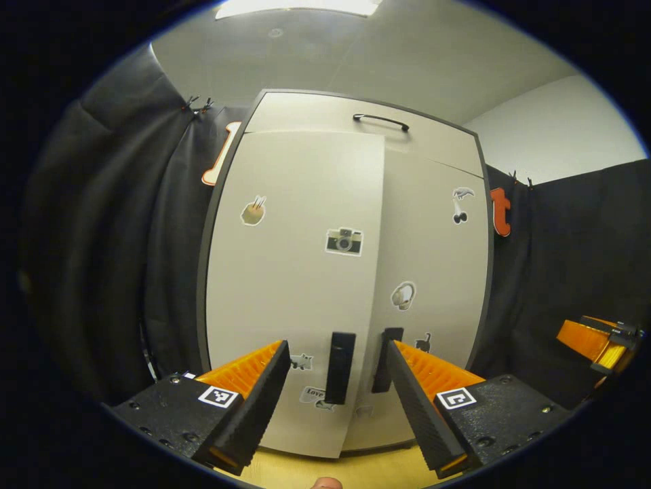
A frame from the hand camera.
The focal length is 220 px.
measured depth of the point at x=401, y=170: 33.7 centimetres
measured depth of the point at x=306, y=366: 26.1 centimetres
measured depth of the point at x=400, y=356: 11.3 centimetres
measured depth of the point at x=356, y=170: 29.1 centimetres
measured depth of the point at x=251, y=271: 28.4 centimetres
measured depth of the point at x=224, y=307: 28.1 centimetres
